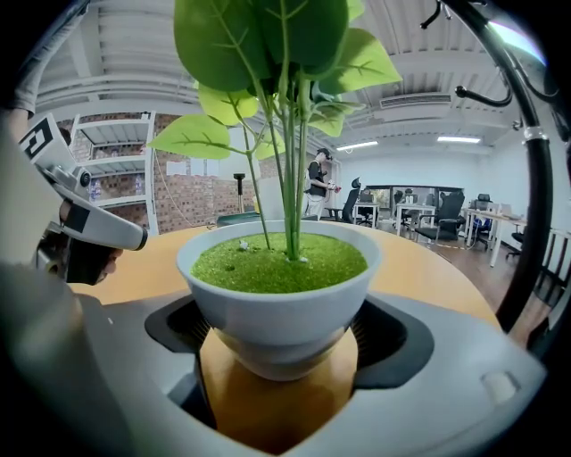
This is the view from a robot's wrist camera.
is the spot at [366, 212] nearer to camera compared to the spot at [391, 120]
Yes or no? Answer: no
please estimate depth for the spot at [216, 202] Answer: Along the camera's viewing axis, the spot at [216, 202] is 2.19m out.
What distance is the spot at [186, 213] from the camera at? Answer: From the lens, the spot at [186, 213] is about 1.86m away.
